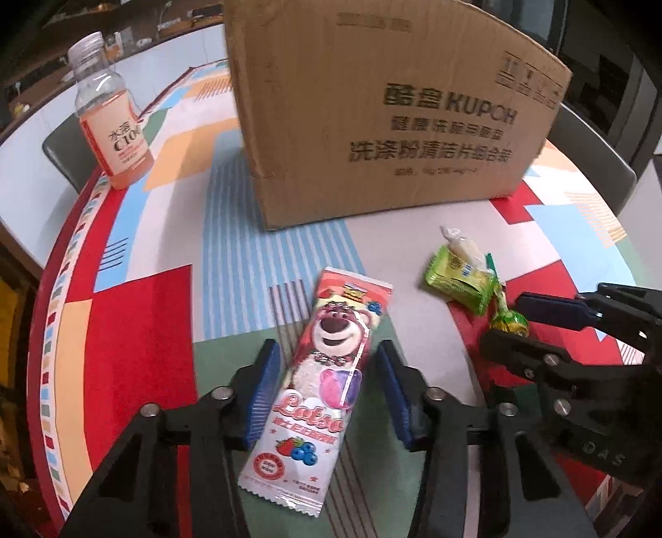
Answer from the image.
If I'm looking through this camera, how far away is the surface at (218, 202)? Give it in cm.
It's roughly 18.2 cm from the lens.
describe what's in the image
A robot gripper reaches over a table with a colorful patchwork cloth, where a pink bear-print packet, some green-wrapped candies, a bottle and a cardboard box are sitting.
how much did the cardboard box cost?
can't tell from the photo
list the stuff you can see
cardboard box, bottle, pink packet, green-wrapped candies, patterned tablecloth, chairs, black grippers
